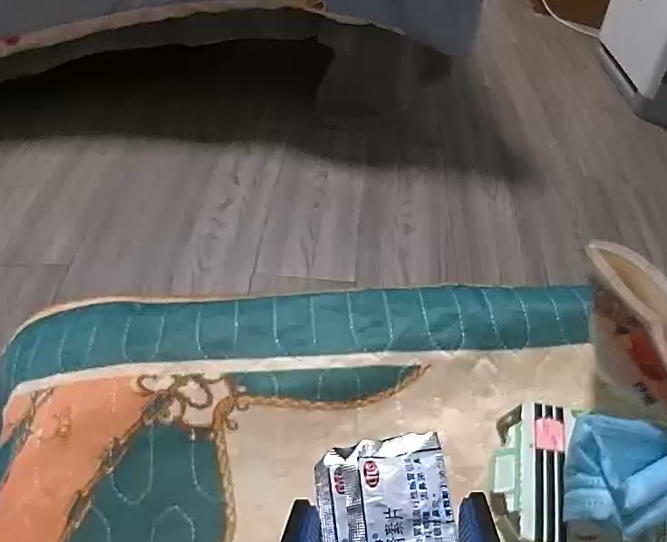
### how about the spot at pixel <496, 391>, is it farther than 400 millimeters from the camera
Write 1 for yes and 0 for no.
0

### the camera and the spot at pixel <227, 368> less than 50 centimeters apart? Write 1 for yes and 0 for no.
1

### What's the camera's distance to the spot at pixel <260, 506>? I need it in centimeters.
It's roughly 22.1 centimeters from the lens.

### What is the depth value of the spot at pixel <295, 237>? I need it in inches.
Roughly 27.1 inches from the viewpoint.

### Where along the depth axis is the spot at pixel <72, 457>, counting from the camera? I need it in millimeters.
It's 222 millimeters away.

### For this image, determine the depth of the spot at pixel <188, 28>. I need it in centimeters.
Depth: 78.9 centimeters.

